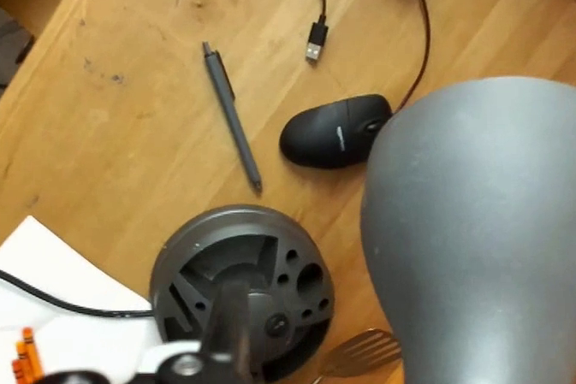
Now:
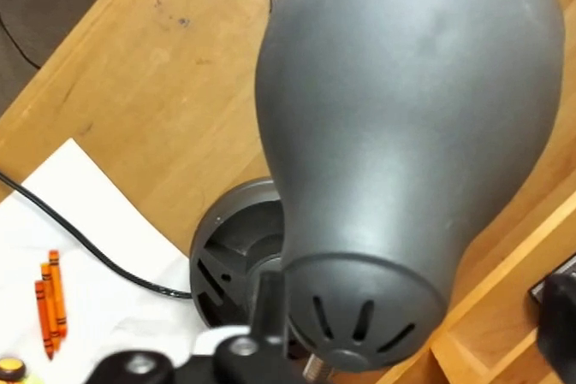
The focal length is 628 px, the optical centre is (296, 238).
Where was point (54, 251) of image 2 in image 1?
[28, 329]
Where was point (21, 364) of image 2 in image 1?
out of view
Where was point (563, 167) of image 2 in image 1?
hidden
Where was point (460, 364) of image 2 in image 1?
out of view
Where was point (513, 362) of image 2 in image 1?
out of view
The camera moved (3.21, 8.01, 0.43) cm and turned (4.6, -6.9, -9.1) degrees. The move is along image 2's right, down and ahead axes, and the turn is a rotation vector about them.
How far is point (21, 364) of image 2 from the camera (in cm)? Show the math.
Same point in image 1: out of view, so can't triangulate
Depth by eye ~ 60.8 cm
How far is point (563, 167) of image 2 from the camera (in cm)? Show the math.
Same point in image 1: hidden, so can't triangulate
Depth by eye ~ 59.9 cm
